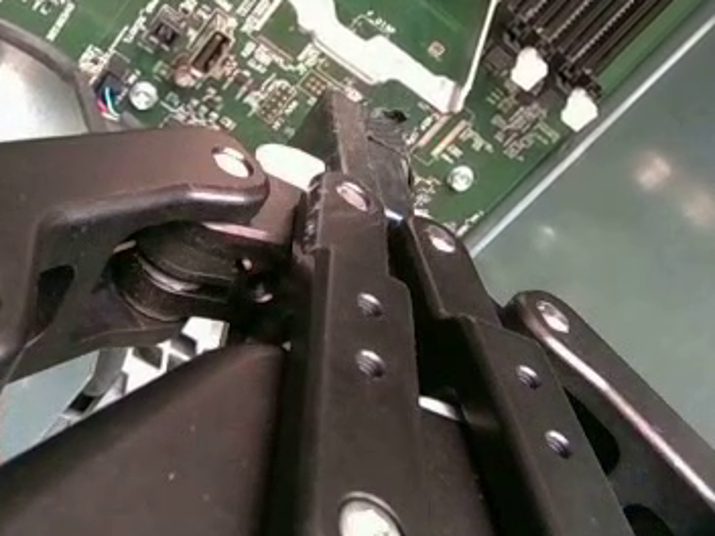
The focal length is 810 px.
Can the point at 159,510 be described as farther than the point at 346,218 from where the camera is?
No

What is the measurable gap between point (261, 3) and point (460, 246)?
0.379 feet

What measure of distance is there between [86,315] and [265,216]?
3.0 cm

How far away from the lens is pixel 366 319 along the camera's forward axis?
9.4 cm

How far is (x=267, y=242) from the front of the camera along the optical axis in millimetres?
115

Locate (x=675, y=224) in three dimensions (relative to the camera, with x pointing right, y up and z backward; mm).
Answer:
(78, 11, -203)

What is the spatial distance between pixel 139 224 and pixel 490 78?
0.532 ft

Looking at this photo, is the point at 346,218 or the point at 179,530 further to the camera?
the point at 346,218

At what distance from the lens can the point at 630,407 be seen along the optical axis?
0.369ft

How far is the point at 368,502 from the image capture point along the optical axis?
0.070 m

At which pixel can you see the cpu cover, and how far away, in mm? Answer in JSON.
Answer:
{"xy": [336, 35], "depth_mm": 166}

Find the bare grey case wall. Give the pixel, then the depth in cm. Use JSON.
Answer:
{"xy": [701, 193], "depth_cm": 20.1}

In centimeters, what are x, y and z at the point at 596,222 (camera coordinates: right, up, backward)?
(6.5, 1.3, -22.7)

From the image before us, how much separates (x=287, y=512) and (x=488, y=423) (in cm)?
3.2

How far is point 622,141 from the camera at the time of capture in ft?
0.772

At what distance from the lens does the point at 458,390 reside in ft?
0.332

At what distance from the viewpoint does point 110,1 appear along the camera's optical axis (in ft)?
0.693

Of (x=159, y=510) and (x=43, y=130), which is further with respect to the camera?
(x=43, y=130)

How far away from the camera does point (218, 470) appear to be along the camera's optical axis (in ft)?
0.241
